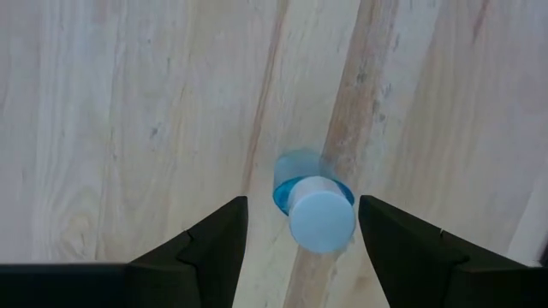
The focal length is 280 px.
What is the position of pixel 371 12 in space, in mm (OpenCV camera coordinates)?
(55, -84, 161)

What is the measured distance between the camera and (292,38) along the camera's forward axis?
0.539ft

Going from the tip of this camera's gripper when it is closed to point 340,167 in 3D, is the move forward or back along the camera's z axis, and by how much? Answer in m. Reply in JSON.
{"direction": "forward", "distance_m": 0.071}

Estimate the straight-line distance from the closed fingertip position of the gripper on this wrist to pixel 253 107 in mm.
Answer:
84

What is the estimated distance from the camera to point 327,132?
176 millimetres

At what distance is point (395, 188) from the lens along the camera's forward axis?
7.21 inches

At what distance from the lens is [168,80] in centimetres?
17.0

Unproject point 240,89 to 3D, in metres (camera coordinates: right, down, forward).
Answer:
(-0.022, -0.042, 0.171)

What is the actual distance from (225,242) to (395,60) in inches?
5.84

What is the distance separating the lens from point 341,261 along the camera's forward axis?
195 mm

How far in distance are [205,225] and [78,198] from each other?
0.16 metres

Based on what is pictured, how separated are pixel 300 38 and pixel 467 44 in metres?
0.10

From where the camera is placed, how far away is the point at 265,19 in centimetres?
16.2

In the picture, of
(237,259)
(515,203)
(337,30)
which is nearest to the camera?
(237,259)

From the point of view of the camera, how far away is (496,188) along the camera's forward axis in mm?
182

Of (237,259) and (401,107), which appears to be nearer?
(237,259)

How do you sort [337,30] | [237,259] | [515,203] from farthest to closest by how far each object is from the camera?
[515,203], [337,30], [237,259]

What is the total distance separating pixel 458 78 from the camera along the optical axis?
0.17 meters

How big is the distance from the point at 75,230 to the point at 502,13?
0.30 metres

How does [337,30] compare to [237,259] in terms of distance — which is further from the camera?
[337,30]

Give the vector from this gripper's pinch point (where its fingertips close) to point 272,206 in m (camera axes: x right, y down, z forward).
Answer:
(-0.012, 0.014, 0.077)

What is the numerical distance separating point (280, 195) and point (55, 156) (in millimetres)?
161

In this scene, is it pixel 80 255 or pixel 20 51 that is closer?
pixel 20 51

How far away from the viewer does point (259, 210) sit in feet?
0.61

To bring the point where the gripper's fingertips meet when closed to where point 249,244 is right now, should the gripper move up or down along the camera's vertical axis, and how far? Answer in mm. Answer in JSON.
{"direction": "down", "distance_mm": 42}

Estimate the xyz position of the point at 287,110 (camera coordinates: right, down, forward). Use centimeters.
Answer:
(0.7, -2.9, 17.3)

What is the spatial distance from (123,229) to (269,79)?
143mm
